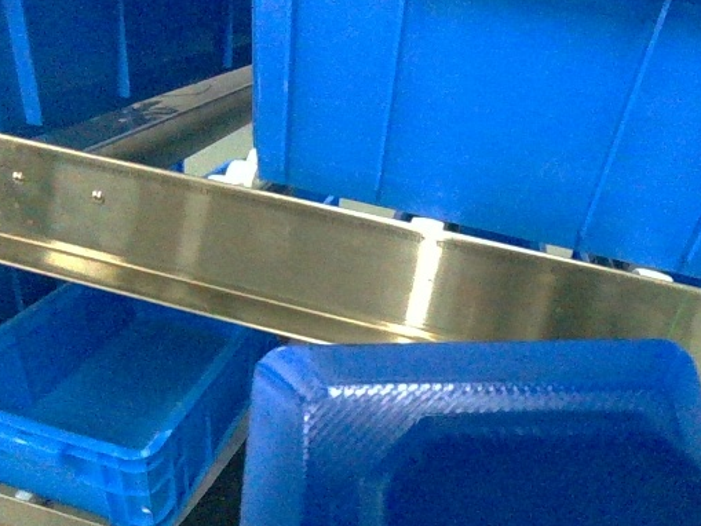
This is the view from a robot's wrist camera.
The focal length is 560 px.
how far is the surface at (223, 397) from the surface at (18, 101) in real life
(A) 25 centimetres (B) 52 centimetres
=> B
How far does the surface at (40, 446) lie from the point of view of this shot?
(A) 18 centimetres (B) 65 centimetres (C) 43 centimetres (D) 28 centimetres
=> B
What's nearer the camera in this picture, the surface at (18, 101) or the surface at (408, 420)?
(A) the surface at (18, 101) (B) the surface at (408, 420)
=> B
For my depth test, please say which of the surface at (232, 212) and the surface at (223, 397) is the farther object.
(A) the surface at (223, 397) (B) the surface at (232, 212)
=> A
distance camera the surface at (172, 149)
(A) 10 centimetres (B) 21 centimetres (C) 5 centimetres (D) 43 centimetres
=> D
How far are the surface at (152, 222) and the surface at (40, 446) from each other?
(A) 30 centimetres (B) 70 centimetres (C) 46 centimetres
=> C
How far is the surface at (172, 149) from the surface at (408, 420)?
(A) 88 centimetres (B) 19 centimetres (C) 9 centimetres (D) 40 centimetres
=> D
